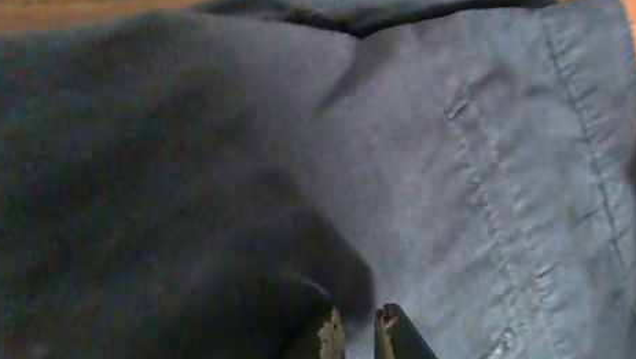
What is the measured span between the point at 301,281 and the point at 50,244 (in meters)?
0.064

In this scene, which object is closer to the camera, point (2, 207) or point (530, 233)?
point (2, 207)

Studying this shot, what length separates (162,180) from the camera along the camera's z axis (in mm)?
121

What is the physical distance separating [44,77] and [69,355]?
0.065 m

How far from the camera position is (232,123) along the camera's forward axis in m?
0.129

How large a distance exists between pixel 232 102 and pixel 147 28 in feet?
0.093

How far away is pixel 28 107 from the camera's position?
10.7 cm

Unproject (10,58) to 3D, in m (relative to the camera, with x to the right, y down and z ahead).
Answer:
(-0.069, -0.027, 0.105)

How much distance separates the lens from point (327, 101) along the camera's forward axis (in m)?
0.142

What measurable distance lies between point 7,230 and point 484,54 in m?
0.160

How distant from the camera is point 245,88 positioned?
5.11 inches

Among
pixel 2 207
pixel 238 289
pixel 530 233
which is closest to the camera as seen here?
pixel 2 207

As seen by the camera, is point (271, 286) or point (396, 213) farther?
point (396, 213)

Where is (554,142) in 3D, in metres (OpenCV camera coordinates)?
(0.101, -0.016, 0.182)

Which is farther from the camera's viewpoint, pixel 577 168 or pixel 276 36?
pixel 577 168

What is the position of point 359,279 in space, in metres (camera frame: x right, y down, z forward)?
(0.013, 0.032, 0.143)

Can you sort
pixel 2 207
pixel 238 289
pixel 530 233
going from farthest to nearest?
pixel 530 233 → pixel 238 289 → pixel 2 207

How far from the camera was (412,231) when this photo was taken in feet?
0.507

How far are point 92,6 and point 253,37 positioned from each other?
41 millimetres

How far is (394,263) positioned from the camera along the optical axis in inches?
5.93

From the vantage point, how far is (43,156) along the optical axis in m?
0.107

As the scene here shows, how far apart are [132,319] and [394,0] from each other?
0.426 feet

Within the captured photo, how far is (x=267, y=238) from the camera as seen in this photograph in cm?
13.1
